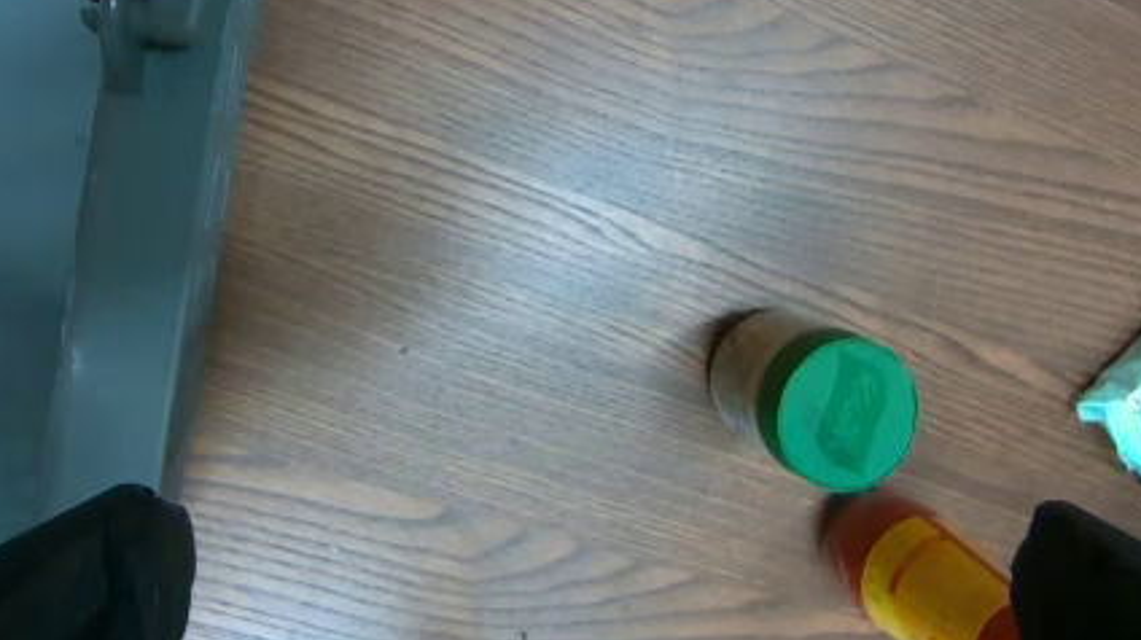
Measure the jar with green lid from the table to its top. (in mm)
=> 85
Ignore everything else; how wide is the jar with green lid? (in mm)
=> 59
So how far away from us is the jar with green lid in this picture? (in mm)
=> 364
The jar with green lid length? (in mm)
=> 101
